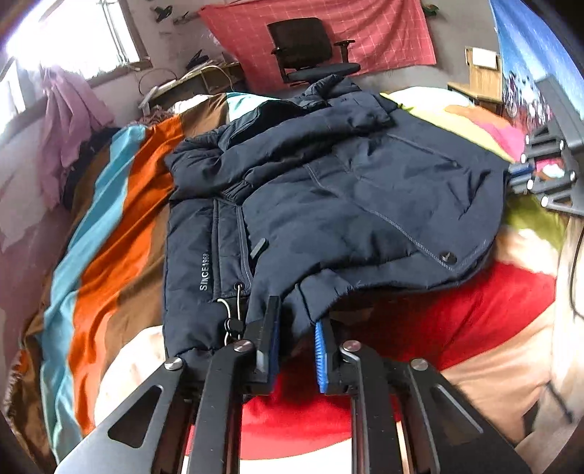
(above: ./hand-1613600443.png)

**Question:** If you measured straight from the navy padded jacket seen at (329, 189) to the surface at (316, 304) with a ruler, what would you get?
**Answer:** Roughly 20.0cm.

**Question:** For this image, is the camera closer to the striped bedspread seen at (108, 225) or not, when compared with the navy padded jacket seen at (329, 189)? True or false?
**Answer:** False.

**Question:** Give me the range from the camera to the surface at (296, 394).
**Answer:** Roughly 12.3cm.

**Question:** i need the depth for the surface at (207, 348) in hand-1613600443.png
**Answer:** Roughly 12.6cm.

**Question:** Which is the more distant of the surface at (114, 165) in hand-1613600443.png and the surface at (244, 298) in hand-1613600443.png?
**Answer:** The surface at (114, 165) in hand-1613600443.png.

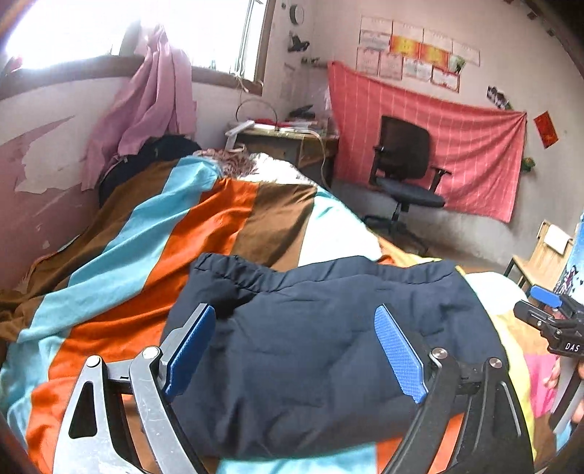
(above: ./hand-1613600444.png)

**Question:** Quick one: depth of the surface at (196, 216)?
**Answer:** Roughly 47.1cm.

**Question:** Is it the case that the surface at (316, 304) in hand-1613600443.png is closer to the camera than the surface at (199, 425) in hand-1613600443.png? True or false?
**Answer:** False.

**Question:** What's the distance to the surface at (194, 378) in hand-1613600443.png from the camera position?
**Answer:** Roughly 6.2cm.

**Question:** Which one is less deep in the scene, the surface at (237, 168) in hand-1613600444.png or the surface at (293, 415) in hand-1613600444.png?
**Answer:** The surface at (293, 415) in hand-1613600444.png.

